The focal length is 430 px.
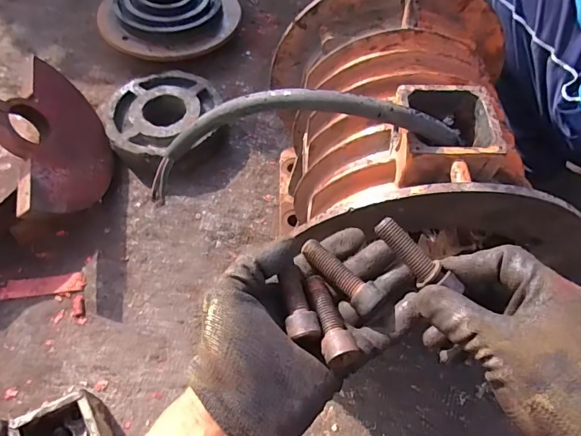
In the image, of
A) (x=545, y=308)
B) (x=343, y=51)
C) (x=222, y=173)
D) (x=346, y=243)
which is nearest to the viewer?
(x=545, y=308)

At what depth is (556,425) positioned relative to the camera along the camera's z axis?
0.233m

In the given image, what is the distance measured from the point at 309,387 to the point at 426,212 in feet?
0.754

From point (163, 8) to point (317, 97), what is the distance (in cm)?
78.3

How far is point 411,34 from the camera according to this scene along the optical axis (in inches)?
23.44

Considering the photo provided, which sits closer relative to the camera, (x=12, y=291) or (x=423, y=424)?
(x=423, y=424)

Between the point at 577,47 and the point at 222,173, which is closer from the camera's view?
the point at 577,47

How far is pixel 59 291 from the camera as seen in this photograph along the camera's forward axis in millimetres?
753

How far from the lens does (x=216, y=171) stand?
2.943 feet

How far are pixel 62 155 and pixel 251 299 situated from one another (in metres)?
0.639

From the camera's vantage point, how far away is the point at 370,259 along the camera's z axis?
1.090ft

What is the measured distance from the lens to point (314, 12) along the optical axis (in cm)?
64.3

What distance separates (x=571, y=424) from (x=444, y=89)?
36.0 cm

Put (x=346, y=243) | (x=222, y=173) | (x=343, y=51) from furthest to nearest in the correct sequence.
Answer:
(x=222, y=173) → (x=343, y=51) → (x=346, y=243)

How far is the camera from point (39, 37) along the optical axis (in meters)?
1.073

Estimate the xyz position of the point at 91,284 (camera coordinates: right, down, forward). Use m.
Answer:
(-0.348, 0.117, 0.762)

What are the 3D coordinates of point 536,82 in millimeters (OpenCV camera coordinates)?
(398, -220, 705)

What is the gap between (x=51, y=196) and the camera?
725 millimetres

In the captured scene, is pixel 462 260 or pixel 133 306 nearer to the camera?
pixel 462 260

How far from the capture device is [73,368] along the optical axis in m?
0.690

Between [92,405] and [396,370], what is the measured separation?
0.451 m

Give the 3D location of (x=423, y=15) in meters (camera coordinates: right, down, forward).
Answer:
(0.195, -0.297, 0.638)

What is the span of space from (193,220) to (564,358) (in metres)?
0.693
